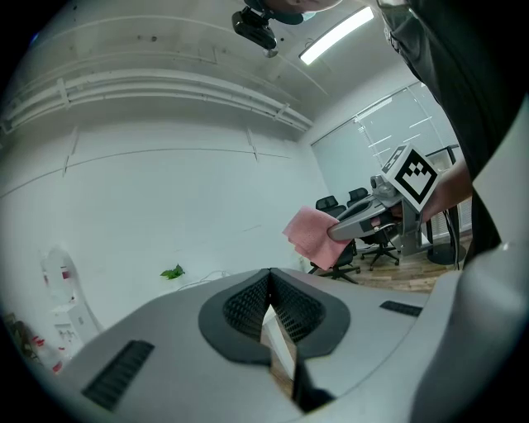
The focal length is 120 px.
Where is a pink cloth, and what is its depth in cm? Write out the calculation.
Position in the image: (306, 231)
Edge pixels: (302, 256), (330, 216)
Apparent size = sqrt((330 - 302)^2 + (256 - 216)^2) = 49 px
True size: about 8.6 cm
Depth = focal length * true size / apparent size = 120 * 8.6 / 49 = 21.1 cm
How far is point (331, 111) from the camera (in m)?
1.948
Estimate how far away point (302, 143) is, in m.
2.607
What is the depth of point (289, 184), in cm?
215.2
